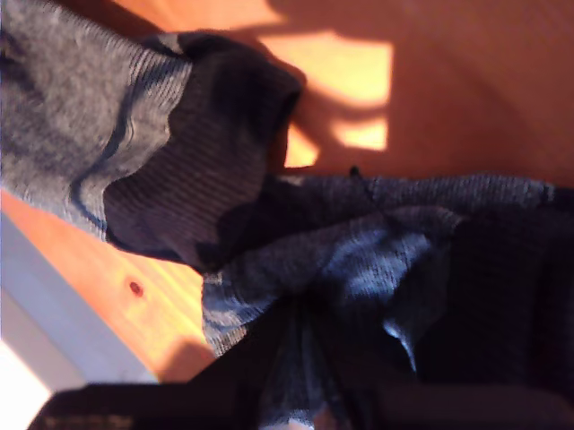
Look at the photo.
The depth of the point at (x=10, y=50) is 12.9 cm.
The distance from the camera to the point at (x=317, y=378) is 10.0 cm.
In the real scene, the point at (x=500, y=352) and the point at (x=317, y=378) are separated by 4.2 cm, point to point.
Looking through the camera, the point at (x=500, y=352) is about 7.8 cm away.
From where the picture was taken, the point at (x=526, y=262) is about 8.0 cm away.
